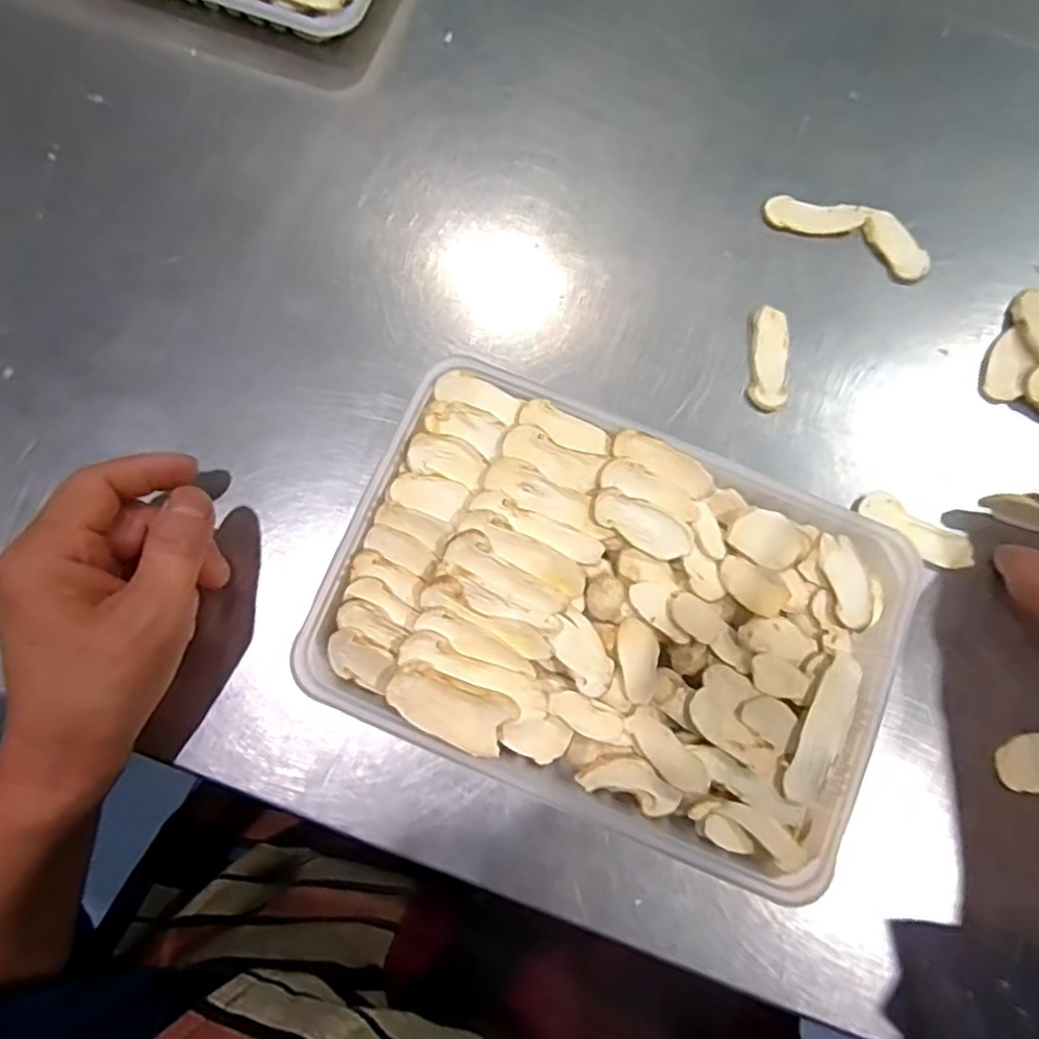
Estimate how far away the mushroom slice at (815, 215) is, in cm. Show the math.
Opposite edges: (762, 211), (863, 225)
True span ≈ 5.2 cm
Span in the image = √((863 - 762)² + (225 - 211)²) = 102 px
Focal length ≈ 690 px
Distance from the camera = focal length × true span / span in the image = 690 × 5.2 / 102 = 35.2 cm
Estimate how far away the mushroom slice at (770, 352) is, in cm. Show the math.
Opposite edges: (771, 306), (765, 412)
True span ≈ 5.2 cm
Span in the image = √((771 - 765)² + (412 - 306)²) = 106 px
Distance from the camera = focal length × true span / span in the image = 690 × 5.2 / 106 = 33.8 cm
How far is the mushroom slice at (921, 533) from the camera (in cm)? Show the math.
Opposite edges: (855, 502), (974, 563)
True span ≈ 6.2 cm
Span in the image = √((974 - 855)² + (563 - 502)²) = 134 px
Distance from the camera = focal length × true span / span in the image = 690 × 6.2 / 134 = 31.9 cm
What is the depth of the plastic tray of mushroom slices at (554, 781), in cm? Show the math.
Opposite edges: (353, 509), (878, 734)
True span ≈ 24.6 cm
Span in the image = √((878 - 353)² + (734 - 509)²) = 571 px
Distance from the camera = focal length × true span / span in the image = 690 × 24.6 / 571 = 29.7 cm
